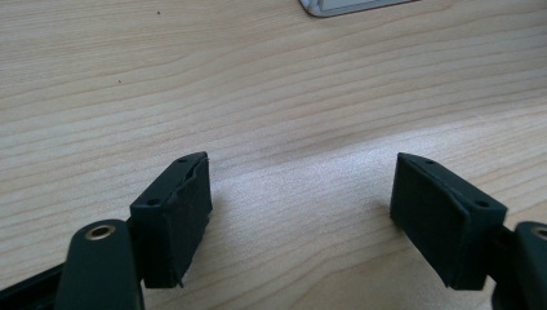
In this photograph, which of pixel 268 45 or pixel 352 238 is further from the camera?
pixel 268 45

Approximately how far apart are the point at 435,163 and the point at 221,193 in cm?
7.4

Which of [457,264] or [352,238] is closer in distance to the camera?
[457,264]

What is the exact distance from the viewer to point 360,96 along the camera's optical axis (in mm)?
134

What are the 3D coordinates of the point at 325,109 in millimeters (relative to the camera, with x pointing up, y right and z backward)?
(21, 24, -129)

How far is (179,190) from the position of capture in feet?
0.229

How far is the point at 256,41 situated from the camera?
0.152 m

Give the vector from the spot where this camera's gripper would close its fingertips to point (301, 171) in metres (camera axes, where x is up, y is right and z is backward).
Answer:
(0.001, 0.002, 0.000)

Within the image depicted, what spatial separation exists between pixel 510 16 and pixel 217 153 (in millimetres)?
187

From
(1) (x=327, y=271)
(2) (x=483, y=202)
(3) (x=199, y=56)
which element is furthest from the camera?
(3) (x=199, y=56)

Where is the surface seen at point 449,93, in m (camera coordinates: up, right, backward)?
(0.030, 0.085, -0.134)

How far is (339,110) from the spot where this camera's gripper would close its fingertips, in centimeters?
3.8

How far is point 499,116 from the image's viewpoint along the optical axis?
12.7 cm

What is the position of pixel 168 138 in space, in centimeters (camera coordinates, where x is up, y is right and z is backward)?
(0.7, -4.6, -12.1)

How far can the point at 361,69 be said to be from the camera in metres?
0.142

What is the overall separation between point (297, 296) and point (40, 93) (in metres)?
0.149

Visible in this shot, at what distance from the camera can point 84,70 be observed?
142mm

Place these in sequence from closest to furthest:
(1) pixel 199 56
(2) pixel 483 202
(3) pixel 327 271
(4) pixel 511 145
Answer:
(2) pixel 483 202 < (3) pixel 327 271 < (4) pixel 511 145 < (1) pixel 199 56

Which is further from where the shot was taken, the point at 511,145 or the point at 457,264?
the point at 511,145

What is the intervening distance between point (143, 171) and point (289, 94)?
0.239 ft

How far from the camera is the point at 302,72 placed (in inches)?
5.55

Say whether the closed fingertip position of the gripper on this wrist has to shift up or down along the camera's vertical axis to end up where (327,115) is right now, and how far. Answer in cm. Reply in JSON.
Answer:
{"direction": "up", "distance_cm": 2.6}

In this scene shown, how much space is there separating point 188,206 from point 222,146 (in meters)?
0.048

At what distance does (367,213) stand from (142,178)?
0.291 feet

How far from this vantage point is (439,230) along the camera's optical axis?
70mm

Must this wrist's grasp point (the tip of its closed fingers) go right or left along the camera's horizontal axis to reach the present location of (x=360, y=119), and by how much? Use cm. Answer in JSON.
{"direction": "right", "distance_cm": 3.0}

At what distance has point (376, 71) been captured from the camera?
142 millimetres
